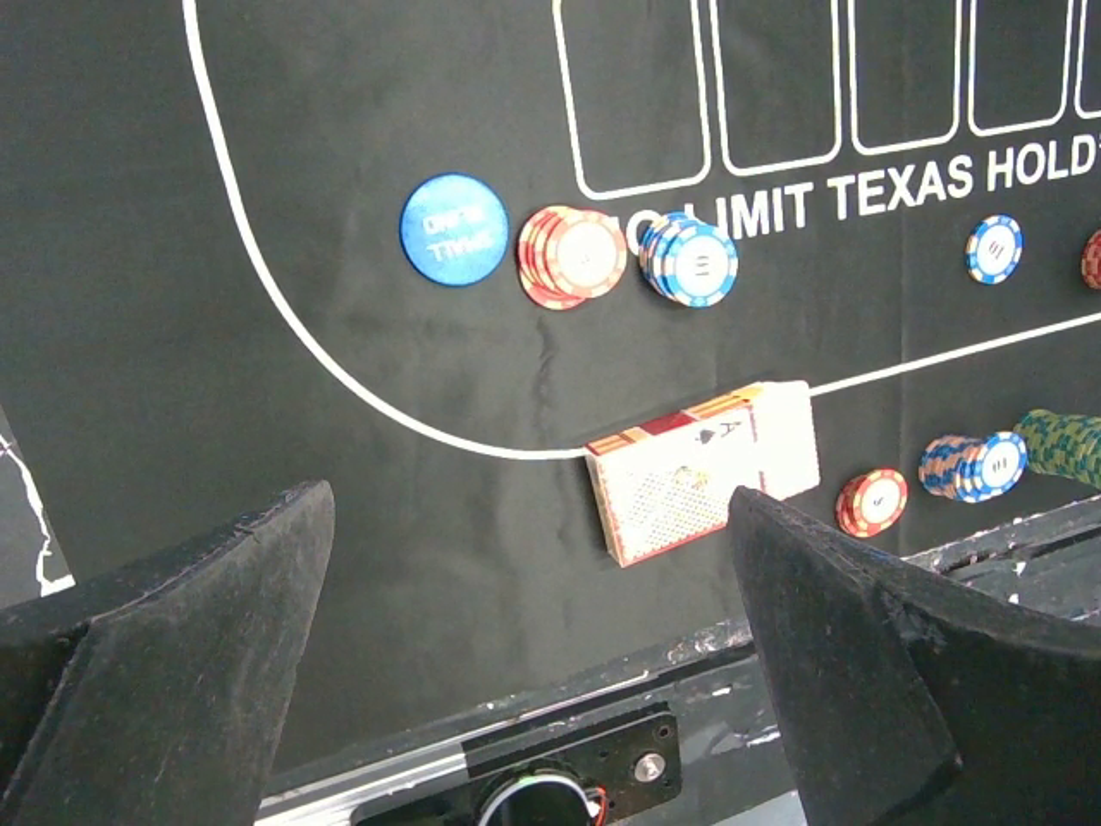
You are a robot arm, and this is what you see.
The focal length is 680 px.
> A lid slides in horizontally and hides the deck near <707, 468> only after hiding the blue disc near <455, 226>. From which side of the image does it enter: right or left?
Left.
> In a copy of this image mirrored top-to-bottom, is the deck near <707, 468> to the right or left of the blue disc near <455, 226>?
Right.
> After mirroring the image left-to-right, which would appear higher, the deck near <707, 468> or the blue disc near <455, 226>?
The blue disc.
